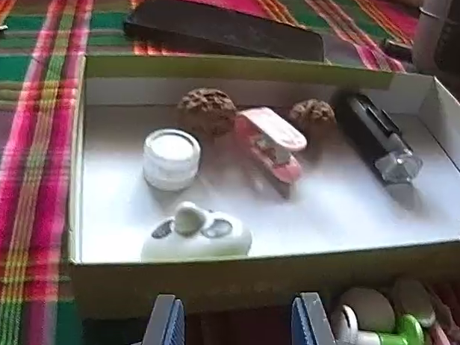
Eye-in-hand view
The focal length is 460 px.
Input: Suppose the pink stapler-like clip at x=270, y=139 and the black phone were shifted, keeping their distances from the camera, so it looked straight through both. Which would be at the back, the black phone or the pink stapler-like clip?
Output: The black phone
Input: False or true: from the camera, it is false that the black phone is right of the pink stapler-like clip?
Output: True
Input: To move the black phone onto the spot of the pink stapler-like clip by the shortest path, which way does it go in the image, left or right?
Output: Right
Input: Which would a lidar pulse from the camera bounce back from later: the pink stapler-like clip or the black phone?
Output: The black phone
